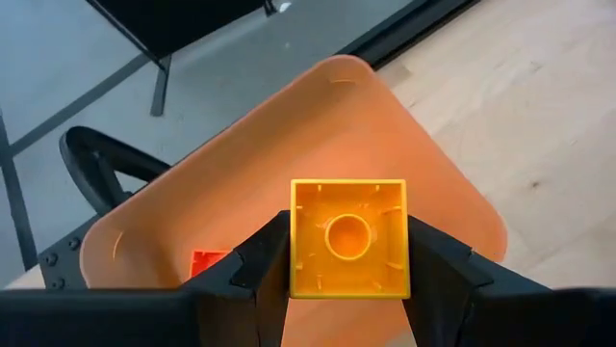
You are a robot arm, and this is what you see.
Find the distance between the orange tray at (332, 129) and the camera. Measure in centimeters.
It's roughly 22.1 centimeters from the lens.
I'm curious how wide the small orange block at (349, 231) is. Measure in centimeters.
About 3.2 centimeters.
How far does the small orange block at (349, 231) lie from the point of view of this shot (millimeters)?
That's 87 millimeters.
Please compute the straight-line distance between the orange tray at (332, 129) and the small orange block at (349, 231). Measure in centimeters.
About 14.3 centimeters, straight-line.
